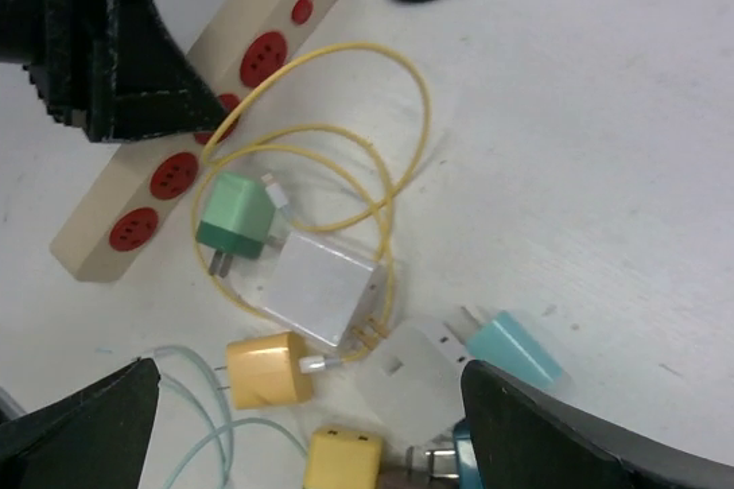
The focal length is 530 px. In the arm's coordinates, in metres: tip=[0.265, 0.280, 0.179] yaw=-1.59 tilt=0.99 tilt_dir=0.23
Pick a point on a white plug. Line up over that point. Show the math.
White plug: at (408, 379)
Where the gripper would land: (402, 360)
Error right in the picture: about 0.002 m
Error up in the picture: about -0.009 m
Picture right, in the arm's axes = (cos(yaw), sin(yaw)) = (cos(-1.59), sin(-1.59)) = (-0.019, -1.000)
Picture up, in the arm's axes = (-sin(yaw), cos(yaw)) = (1.000, -0.019)
Move = error right * picture right + error up * picture up = 0.002 * (-0.019, -1.000) + (-0.009) * (1.000, -0.019) = (-0.009, -0.002) m
New position = tip + move = (0.265, 0.280) + (-0.009, -0.002) = (0.256, 0.278) m
Length of the move = sqrt((-0.009)^2 + (-0.002)^2) = 0.009 m
Lined up before the move (within 0.02 m)? 0.009 < 0.02, so yes
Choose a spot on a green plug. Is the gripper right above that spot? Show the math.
Green plug: at (239, 213)
Where the gripper would land: (402, 360)
Error right in the picture: about -0.091 m
Error up in the picture: about 0.082 m
Picture right, in the arm's axes = (cos(yaw), sin(yaw)) = (cos(-1.59), sin(-1.59)) = (-0.019, -1.000)
Picture up, in the arm's axes = (-sin(yaw), cos(yaw)) = (1.000, -0.019)
Move = error right * picture right + error up * picture up = -0.091 * (-0.019, -1.000) + 0.082 * (1.000, -0.019) = (0.084, 0.089) m
New position = tip + move = (0.265, 0.280) + (0.084, 0.089) = (0.349, 0.369) m
Length of the move = sqrt(0.084^2 + 0.089^2) = 0.122 m
Lined up (within 0.02 m)? 0.122 >= 0.02, so no
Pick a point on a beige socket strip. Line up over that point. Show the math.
Beige socket strip: at (148, 174)
Where the gripper would land: (402, 360)
Error right in the picture: about -0.149 m
Error up in the picture: about 0.110 m
Picture right, in the arm's axes = (cos(yaw), sin(yaw)) = (cos(-1.59), sin(-1.59)) = (-0.019, -1.000)
Picture up, in the arm's axes = (-sin(yaw), cos(yaw)) = (1.000, -0.019)
Move = error right * picture right + error up * picture up = -0.149 * (-0.019, -1.000) + 0.110 * (1.000, -0.019) = (0.113, 0.147) m
New position = tip + move = (0.265, 0.280) + (0.113, 0.147) = (0.378, 0.427) m
Length of the move = sqrt(0.113^2 + 0.147^2) = 0.185 m
Lined up before the move (within 0.02 m)? 0.185 >= 0.02, so no
